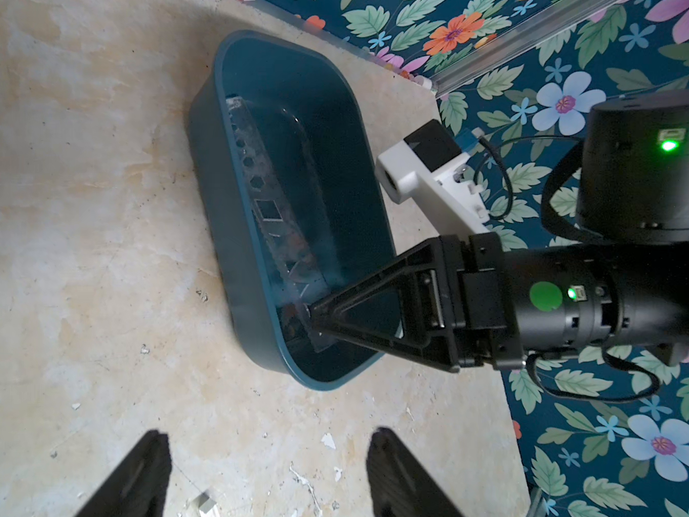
Question: hey which is further back, the spot at (x=132, y=240) or the spot at (x=522, y=468)
Answer: Of the spot at (x=132, y=240) and the spot at (x=522, y=468), the one sitting further away is the spot at (x=522, y=468).

Question: hey which is further back, the spot at (x=339, y=413) or the spot at (x=236, y=499)
Answer: Of the spot at (x=339, y=413) and the spot at (x=236, y=499), the one sitting further away is the spot at (x=339, y=413).

Question: hey which is further back, the spot at (x=434, y=177) or the spot at (x=562, y=284)
Answer: Of the spot at (x=434, y=177) and the spot at (x=562, y=284), the one sitting further away is the spot at (x=434, y=177).

